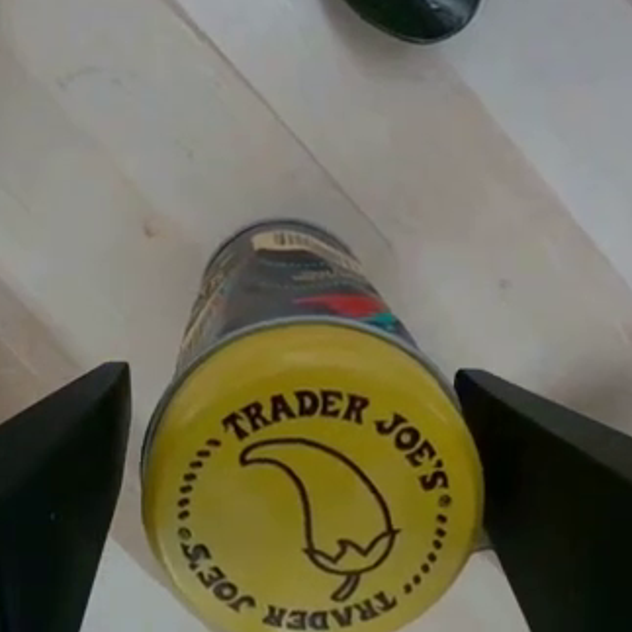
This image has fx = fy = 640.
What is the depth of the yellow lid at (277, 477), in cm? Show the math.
Actual span: about 4.5 cm
Endpoints: (145, 477), (480, 477)
Apparent span = 480 - 145 = 335 px
Depth = focal length * actual span / apparent span = 640 * 4.5 / 335 = 8.6 cm
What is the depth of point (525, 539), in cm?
8.2
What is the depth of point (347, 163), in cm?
18.0
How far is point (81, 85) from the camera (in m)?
0.18
